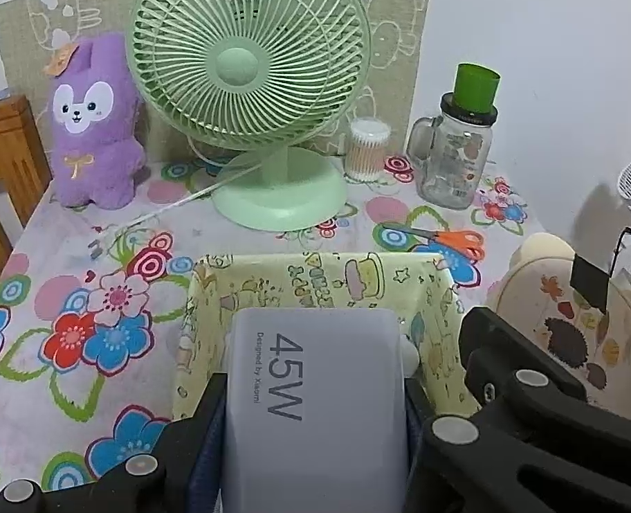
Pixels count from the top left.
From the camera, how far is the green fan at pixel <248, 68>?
It's 12.6 in away.
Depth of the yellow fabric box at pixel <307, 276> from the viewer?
It's roughly 13.0 in from the lens.
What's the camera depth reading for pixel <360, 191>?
Looks like 22.1 in.
